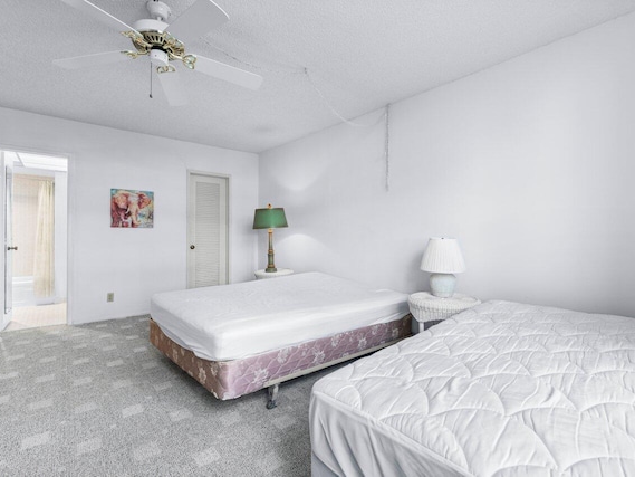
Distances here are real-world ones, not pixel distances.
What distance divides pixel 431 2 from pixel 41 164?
616 centimetres

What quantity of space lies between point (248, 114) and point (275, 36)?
153cm

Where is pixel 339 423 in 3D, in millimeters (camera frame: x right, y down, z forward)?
(75, 613, 1077)

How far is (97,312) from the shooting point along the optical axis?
4.10 meters

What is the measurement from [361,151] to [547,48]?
186 centimetres

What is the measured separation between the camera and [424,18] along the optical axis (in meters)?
2.00

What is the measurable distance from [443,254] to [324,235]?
1.90 meters

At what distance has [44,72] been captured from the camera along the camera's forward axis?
2716 millimetres

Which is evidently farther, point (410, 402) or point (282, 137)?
point (282, 137)

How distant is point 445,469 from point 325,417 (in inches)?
17.4

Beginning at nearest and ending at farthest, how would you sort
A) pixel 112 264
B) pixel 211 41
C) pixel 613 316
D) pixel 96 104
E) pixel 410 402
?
pixel 410 402
pixel 613 316
pixel 211 41
pixel 96 104
pixel 112 264

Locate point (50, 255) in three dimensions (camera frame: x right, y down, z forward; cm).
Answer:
(-453, 28, 561)

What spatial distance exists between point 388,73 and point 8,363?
4035mm

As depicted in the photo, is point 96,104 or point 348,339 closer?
point 348,339

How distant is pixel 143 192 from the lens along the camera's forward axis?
4.41m

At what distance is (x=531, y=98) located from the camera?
238 cm

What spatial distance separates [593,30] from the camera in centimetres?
211

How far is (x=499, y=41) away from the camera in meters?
2.26

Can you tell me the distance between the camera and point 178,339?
7.71 feet

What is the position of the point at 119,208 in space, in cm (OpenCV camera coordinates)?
(-254, -39, 424)

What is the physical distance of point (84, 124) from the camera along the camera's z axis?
157 inches

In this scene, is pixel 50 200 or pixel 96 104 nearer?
pixel 96 104

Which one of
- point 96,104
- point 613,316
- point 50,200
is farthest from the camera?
point 50,200
